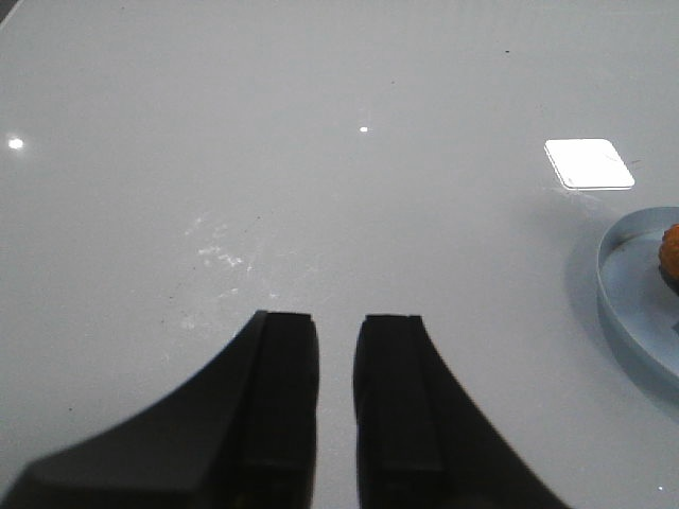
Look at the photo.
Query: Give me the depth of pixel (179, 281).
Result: 39.2 centimeters.
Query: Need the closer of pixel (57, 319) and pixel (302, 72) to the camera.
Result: Pixel (57, 319).
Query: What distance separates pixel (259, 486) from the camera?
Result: 7.3 centimeters.
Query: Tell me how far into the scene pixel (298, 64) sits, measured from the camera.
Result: 60.9 centimeters.
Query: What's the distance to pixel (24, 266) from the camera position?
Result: 39.7 centimeters.
